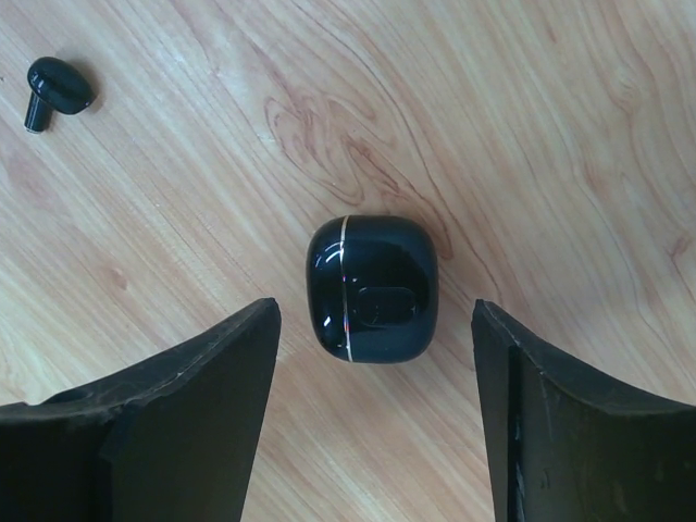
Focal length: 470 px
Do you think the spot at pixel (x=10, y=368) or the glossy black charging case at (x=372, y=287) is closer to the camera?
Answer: glossy black charging case at (x=372, y=287)
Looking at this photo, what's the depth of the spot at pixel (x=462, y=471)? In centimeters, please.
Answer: 20.0
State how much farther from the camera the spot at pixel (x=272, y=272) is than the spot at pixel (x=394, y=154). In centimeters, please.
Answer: 2.6
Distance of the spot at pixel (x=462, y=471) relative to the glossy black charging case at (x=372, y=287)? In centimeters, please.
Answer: 10.7
